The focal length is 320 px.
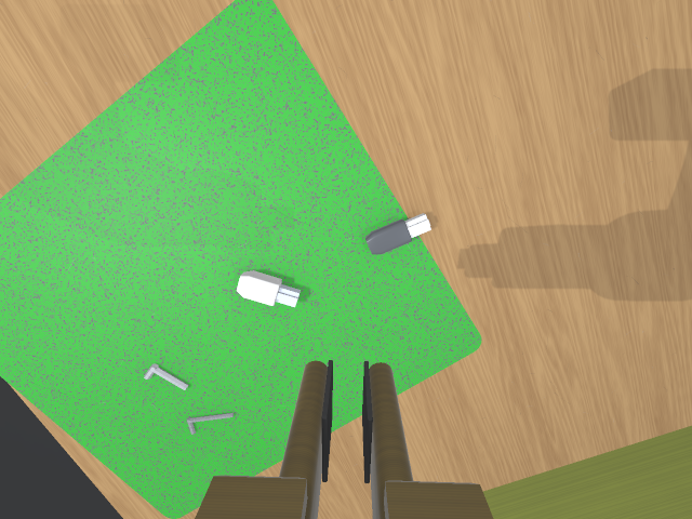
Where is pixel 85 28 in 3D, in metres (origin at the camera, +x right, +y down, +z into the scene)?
(-0.155, -0.138, 0.188)

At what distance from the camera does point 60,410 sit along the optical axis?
26.3 centimetres

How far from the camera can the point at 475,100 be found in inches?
8.00

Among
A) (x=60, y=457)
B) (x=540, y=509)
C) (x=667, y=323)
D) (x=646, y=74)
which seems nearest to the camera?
(x=646, y=74)

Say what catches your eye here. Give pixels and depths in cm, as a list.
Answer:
- plug [266,289]: 22.2 cm
- hex key [164,376]: 25.1 cm

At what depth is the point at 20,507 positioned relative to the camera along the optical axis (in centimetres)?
128.3

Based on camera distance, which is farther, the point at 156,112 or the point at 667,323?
the point at 667,323

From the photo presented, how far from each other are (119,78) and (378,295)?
0.727ft

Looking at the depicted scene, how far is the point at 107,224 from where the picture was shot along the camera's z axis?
0.221 metres

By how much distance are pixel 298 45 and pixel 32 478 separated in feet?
6.167

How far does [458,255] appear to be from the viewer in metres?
0.232

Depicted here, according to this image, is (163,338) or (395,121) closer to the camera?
(395,121)

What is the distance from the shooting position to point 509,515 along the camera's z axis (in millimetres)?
482

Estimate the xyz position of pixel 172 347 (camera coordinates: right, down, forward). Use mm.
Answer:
(-137, 70, 249)

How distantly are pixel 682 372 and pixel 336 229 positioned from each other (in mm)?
315

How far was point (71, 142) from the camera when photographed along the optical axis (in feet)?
0.674

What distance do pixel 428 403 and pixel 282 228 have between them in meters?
0.191

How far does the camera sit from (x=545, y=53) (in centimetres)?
19.7
